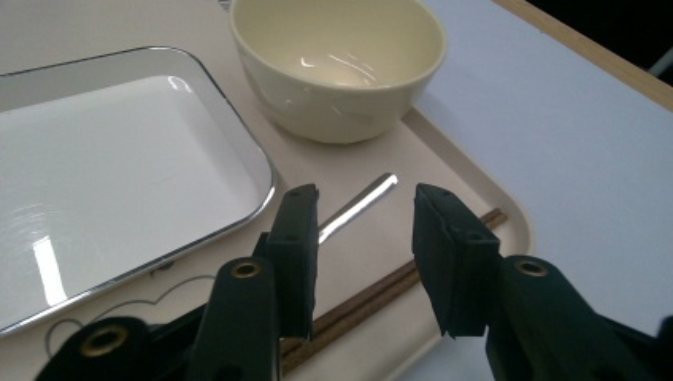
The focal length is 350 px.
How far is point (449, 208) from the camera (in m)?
0.09
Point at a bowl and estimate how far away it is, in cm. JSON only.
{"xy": [342, 57], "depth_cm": 25.9}
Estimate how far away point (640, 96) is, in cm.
31.4
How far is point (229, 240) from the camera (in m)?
0.18
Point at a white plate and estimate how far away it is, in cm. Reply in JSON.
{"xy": [137, 172], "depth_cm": 19.2}
